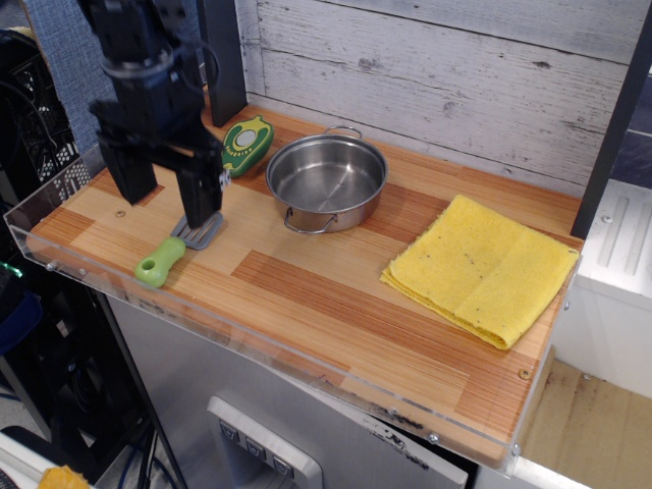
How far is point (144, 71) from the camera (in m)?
0.337
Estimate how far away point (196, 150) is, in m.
0.362
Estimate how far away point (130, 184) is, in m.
0.419
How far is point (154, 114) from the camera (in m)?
0.358
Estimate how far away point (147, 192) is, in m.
0.436
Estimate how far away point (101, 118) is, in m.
0.392
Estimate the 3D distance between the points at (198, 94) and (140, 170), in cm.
7.4
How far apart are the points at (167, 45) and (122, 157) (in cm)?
8.5
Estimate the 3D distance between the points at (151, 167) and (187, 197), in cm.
6.6
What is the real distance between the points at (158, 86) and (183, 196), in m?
0.068
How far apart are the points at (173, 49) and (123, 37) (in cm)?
3.5
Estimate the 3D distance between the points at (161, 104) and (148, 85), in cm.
1.7
